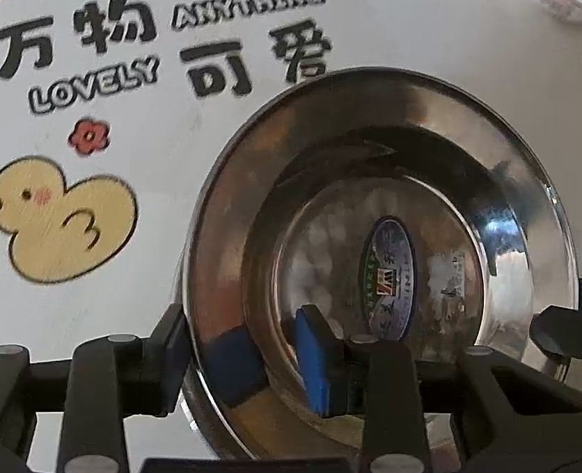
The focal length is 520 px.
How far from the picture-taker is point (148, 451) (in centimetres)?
21.5

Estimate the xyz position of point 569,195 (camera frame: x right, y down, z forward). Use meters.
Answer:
(0.180, -0.023, 0.300)

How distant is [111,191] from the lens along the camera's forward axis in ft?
0.76

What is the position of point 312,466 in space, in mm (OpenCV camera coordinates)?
(3, 30, 64)

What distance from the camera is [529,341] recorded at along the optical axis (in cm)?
18.9

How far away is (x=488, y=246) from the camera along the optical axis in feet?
0.66

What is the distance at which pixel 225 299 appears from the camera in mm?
151

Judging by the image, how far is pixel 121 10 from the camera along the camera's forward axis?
0.819 ft

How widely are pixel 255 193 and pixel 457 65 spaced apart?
20.0 cm

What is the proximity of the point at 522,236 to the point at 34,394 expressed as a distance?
7.10 inches

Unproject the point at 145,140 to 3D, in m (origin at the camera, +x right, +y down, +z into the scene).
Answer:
(-0.070, -0.046, 0.241)

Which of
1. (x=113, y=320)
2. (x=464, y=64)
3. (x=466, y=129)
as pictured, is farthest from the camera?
(x=464, y=64)

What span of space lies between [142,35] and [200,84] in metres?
0.04

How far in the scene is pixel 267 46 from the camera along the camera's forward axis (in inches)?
10.50

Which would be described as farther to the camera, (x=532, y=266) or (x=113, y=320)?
(x=113, y=320)

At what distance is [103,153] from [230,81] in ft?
0.24

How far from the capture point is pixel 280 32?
27.0cm

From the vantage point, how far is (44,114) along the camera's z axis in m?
0.23

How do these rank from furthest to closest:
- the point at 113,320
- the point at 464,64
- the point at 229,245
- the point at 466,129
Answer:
the point at 464,64
the point at 113,320
the point at 466,129
the point at 229,245

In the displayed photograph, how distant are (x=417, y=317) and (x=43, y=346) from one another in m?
0.16

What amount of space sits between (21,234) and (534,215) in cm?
22.3

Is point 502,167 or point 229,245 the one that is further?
point 502,167

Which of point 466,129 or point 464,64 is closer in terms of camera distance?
point 466,129
